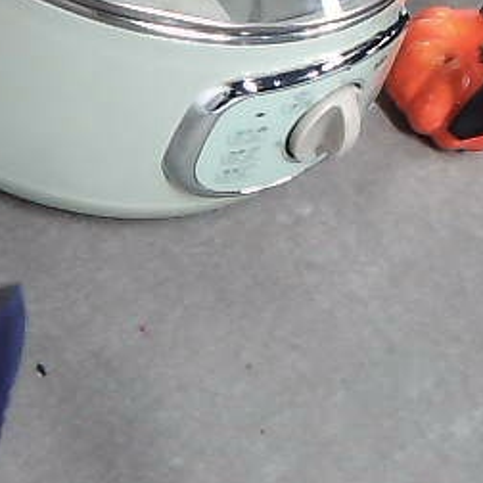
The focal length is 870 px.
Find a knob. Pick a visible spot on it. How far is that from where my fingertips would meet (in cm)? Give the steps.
Where the fingertips would meet: at (320, 308), depth: about 13.3 cm
Knob: at (326, 133), depth: about 35.0 cm
Forward = object depth - fingertip depth = 35.0 - 13.3 = 21.7 cm
Right of the fingertips: about 0.3 cm
Down from the fingertips: about -2.7 cm
Total distance = sqrt(forward^2 + right^2 + down^2) = sqrt(21.7^2 + 0.3^2 + (-2.7)^2) = 21.9 cm
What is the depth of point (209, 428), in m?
0.355
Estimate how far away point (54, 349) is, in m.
0.356
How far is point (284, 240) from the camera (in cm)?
42.2
